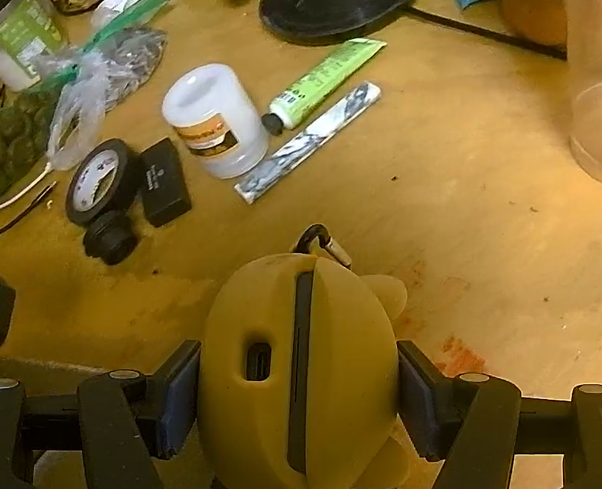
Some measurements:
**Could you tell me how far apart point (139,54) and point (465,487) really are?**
Around 52.6 cm, point to point.

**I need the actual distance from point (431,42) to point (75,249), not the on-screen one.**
approx 31.9 cm

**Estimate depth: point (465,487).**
It's roughly 6.2 cm from the lens.

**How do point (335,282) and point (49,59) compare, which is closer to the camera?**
Closer: point (335,282)

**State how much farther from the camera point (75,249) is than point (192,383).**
Looks like 29.1 cm.

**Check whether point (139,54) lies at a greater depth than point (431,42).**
Yep.

